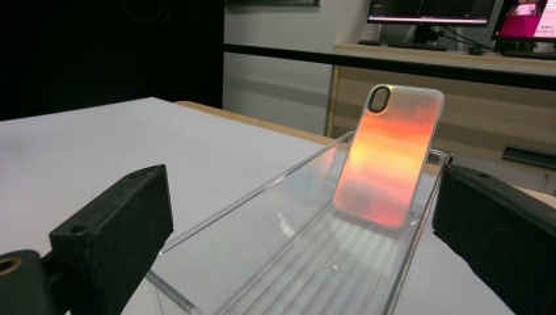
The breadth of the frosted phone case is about 6.7 cm.
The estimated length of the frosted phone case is 14.3 cm.
